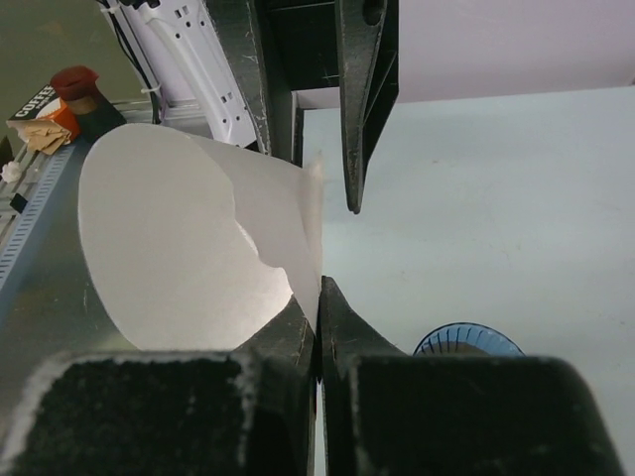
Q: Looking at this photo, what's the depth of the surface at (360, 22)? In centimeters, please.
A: Approx. 14.7 cm.
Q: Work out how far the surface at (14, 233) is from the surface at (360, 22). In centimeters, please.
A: Approx. 78.5 cm.
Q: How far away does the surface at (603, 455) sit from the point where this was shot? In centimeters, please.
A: Approx. 2.9 cm.
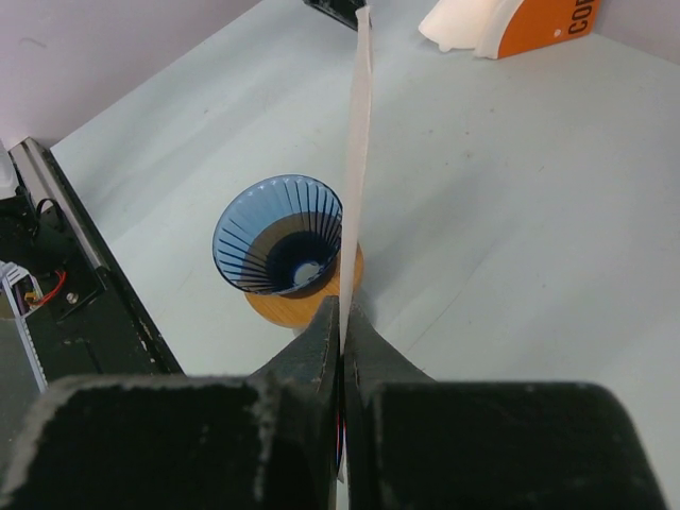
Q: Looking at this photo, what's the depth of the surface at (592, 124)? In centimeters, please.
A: Approx. 50.8 cm.
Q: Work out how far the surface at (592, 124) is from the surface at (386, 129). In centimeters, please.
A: Approx. 25.8 cm.
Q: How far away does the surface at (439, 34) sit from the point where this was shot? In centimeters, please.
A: Approx. 60.7 cm.
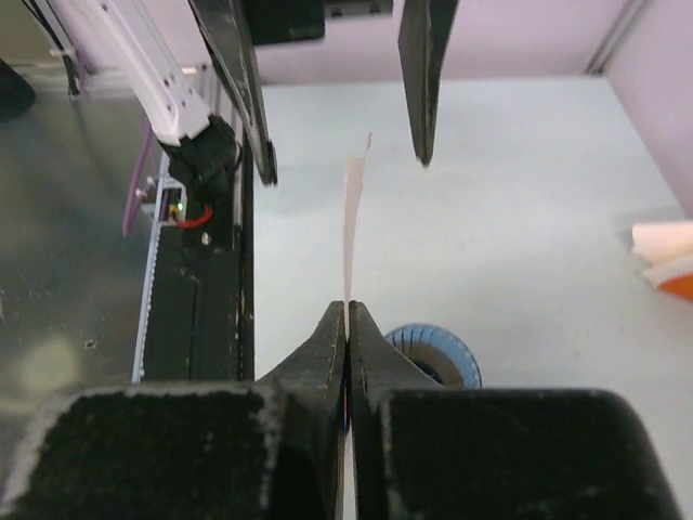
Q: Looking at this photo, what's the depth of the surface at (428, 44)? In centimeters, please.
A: Approx. 17.6 cm.
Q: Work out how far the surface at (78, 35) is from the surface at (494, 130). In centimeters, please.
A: Approx. 74.7 cm.
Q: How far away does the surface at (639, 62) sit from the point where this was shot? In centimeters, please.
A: Approx. 78.3 cm.
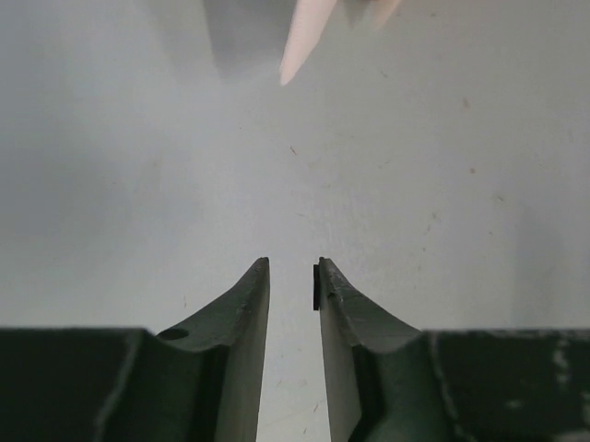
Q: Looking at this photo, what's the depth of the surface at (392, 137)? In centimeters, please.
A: Approx. 25.0 cm.
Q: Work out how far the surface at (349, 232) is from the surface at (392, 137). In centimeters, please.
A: Approx. 7.2 cm.
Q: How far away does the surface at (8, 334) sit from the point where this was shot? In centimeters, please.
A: Approx. 3.5 cm.
